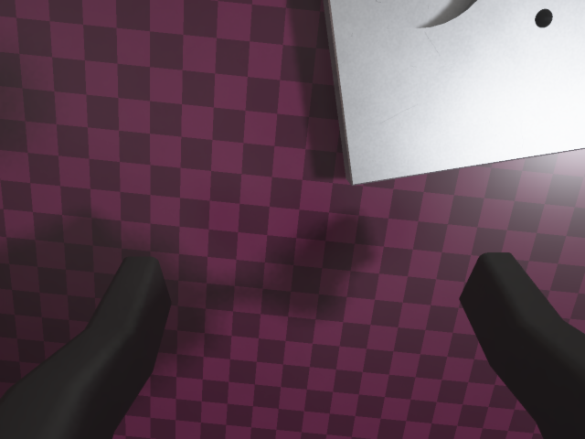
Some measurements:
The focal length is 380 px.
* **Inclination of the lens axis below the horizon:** 75 degrees
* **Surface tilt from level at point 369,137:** 0 degrees
